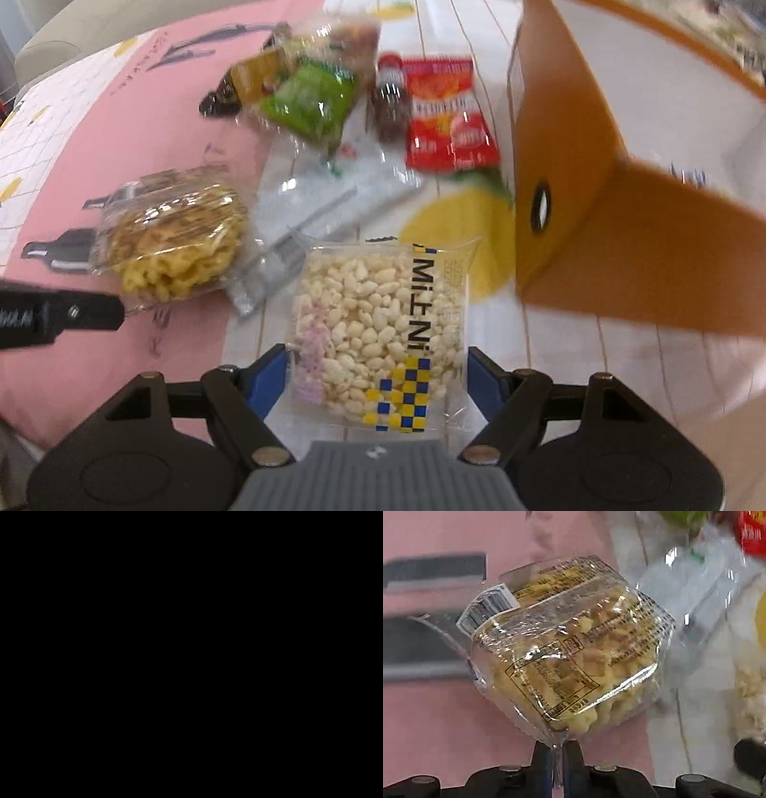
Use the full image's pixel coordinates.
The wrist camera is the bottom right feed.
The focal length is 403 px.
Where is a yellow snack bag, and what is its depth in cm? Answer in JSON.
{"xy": [568, 646], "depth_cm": 15.6}
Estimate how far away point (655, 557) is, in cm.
25.5
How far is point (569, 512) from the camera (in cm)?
25.6
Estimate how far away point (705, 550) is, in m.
0.255
